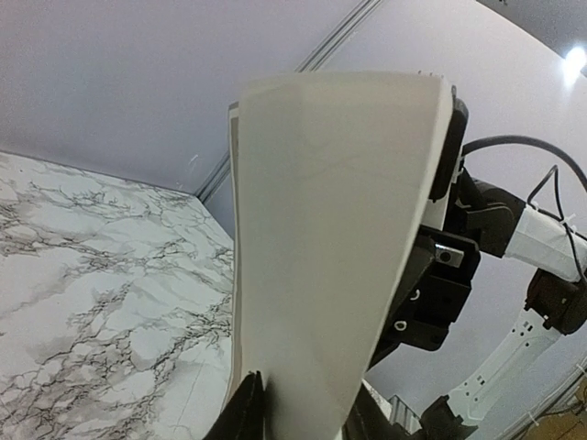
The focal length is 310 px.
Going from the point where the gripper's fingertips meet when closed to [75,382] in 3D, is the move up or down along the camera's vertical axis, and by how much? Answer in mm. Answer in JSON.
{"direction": "down", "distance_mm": 87}

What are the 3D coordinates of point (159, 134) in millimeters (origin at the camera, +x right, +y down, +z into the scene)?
(-298, -196, 596)

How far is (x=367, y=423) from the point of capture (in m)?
0.063

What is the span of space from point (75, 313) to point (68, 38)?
395 millimetres

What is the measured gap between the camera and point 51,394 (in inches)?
6.94

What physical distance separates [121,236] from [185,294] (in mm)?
137

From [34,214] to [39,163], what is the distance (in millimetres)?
139

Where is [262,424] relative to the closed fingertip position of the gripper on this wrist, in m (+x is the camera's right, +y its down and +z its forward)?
(-0.012, 0.010, -0.009)

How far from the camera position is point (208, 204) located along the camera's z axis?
84.0cm

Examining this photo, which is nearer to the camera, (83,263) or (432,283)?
(432,283)

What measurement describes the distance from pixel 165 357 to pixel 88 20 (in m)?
0.491

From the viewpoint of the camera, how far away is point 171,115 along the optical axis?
0.587 meters

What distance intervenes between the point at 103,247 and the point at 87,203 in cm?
10.3

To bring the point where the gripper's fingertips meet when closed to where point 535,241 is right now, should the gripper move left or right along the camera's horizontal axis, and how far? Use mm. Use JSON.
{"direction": "right", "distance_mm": 233}

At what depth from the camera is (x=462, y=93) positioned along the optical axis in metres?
0.623

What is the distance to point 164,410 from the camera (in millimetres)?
253

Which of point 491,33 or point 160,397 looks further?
point 491,33

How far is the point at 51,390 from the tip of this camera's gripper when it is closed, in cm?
24.3

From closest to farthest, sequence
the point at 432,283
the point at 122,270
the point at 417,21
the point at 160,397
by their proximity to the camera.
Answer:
the point at 432,283
the point at 160,397
the point at 122,270
the point at 417,21

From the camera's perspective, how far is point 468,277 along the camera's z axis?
15.7 centimetres

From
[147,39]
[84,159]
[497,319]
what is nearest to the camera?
[147,39]

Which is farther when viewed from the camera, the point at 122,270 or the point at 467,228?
the point at 122,270

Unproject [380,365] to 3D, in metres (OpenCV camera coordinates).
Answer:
(0.188, 0.324, 0.656)

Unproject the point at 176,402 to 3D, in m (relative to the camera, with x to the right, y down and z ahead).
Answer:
(-0.128, 0.184, 0.270)

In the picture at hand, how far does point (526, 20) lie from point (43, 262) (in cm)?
249.8

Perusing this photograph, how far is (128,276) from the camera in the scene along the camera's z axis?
37.4cm

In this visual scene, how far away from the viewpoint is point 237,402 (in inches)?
2.91
